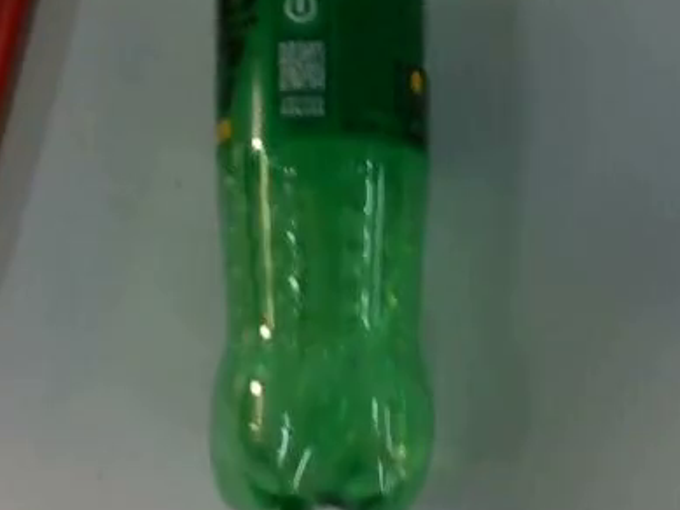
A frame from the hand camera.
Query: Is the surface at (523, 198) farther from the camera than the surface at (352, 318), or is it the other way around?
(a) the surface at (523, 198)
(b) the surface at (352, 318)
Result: (a) the surface at (523, 198)
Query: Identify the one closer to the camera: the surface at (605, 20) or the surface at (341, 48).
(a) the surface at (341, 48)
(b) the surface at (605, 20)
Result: (a) the surface at (341, 48)
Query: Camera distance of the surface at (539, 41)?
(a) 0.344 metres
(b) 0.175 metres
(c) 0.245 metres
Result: (a) 0.344 metres
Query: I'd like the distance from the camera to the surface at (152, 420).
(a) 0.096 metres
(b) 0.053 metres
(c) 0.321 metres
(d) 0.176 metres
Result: (c) 0.321 metres
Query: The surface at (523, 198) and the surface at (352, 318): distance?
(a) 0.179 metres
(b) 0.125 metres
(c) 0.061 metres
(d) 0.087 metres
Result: (d) 0.087 metres
